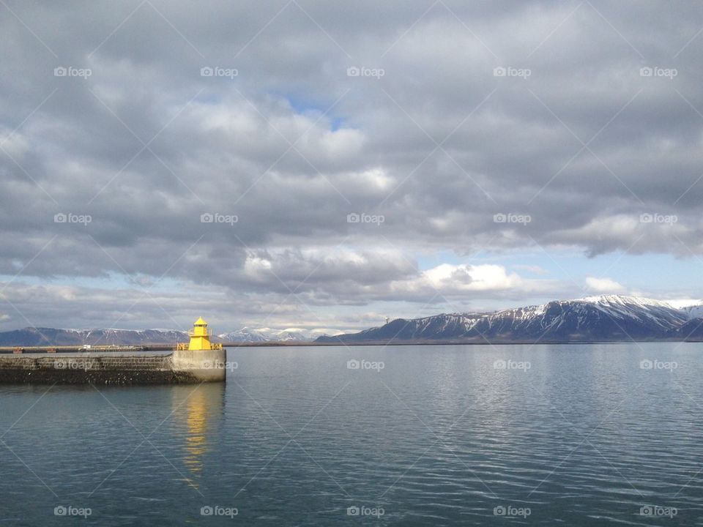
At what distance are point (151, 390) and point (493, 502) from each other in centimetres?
5875

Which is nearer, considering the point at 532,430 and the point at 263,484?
the point at 263,484

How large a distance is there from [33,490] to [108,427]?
1802 cm

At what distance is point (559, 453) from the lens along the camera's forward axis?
34375mm

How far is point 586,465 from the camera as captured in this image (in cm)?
3150

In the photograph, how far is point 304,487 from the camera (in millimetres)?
27156

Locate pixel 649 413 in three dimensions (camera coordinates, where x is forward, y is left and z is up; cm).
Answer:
(5153, -2917, -1475)

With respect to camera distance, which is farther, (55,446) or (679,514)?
(55,446)

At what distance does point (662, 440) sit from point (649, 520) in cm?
1949

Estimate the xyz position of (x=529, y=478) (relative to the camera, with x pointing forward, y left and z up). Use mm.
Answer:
(28453, -9608, -11629)

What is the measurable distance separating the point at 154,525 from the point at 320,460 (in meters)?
12.5

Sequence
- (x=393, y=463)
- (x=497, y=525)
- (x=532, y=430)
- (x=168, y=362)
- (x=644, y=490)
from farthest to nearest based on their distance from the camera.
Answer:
(x=168, y=362), (x=532, y=430), (x=393, y=463), (x=644, y=490), (x=497, y=525)

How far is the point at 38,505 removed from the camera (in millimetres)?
24359

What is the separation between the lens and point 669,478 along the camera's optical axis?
28.8m

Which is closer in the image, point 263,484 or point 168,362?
point 263,484

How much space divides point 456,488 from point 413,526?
19.6 ft

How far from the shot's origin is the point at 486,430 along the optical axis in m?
42.5

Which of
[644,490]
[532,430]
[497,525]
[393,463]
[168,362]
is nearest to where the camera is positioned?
[497,525]

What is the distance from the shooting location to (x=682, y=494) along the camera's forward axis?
25859 mm

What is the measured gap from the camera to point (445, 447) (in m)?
36.2

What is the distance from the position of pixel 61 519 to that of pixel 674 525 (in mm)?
25802

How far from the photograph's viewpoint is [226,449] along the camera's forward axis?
3559 centimetres

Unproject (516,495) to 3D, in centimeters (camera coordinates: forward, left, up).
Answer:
(2558, -803, -1127)
